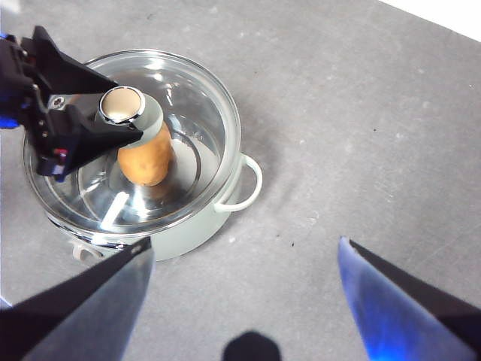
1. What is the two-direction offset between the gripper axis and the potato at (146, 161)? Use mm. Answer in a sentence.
The gripper should go 120 mm to the left and 55 mm down.
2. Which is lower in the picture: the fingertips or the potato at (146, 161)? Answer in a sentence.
The fingertips are lower in the picture.
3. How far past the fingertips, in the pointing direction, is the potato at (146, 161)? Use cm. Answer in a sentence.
Only counting the approach direction, the potato at (146, 161) is forward of the fingertip plane by 27.5 cm.
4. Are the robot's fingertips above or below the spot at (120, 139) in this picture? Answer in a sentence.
The robot's fingertips appear below the spot at (120, 139) in the picture.
